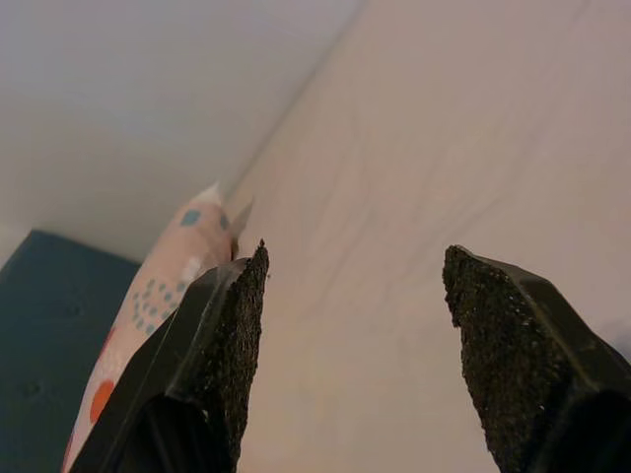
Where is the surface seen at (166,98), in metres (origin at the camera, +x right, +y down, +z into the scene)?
(-0.331, -0.311, 0.900)

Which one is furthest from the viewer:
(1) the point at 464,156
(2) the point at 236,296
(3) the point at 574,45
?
(1) the point at 464,156

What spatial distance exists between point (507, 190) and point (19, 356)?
101.8 centimetres

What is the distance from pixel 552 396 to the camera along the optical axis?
0.064m

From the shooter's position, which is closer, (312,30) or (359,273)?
(359,273)

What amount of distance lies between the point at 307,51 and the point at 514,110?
0.635 m

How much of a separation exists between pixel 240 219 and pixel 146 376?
0.838 metres

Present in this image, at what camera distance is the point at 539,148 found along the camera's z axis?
0.272 meters

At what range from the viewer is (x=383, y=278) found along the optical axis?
37.0 cm

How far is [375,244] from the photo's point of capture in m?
0.404

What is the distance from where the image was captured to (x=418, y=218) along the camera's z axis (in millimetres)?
359

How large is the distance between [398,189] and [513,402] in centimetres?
34.6

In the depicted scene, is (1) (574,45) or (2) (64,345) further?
(2) (64,345)

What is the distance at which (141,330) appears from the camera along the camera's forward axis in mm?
627

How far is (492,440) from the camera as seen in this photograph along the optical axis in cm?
8.0

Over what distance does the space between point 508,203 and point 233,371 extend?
0.843 ft

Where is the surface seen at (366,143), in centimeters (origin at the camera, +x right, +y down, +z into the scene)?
(6.9, -12.0, 51.9)

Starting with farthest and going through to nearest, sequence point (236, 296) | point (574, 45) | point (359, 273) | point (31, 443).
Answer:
1. point (31, 443)
2. point (359, 273)
3. point (574, 45)
4. point (236, 296)

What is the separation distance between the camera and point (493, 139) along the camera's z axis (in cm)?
31.3

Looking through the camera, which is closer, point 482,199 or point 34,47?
point 482,199

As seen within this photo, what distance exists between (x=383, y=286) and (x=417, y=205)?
0.264 feet

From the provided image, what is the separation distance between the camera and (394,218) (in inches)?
15.41

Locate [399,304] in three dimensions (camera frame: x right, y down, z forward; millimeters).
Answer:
(73, 57, 335)
